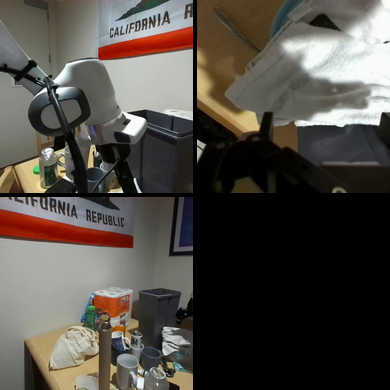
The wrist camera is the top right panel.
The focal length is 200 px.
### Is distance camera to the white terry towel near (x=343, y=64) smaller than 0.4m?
Yes

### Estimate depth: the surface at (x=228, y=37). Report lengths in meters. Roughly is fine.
0.32m

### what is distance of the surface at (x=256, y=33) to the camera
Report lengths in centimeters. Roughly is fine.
32cm

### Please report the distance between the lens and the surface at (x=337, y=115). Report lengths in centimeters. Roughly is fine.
23cm

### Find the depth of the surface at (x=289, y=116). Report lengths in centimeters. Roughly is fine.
24cm

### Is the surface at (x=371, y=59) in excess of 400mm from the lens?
No

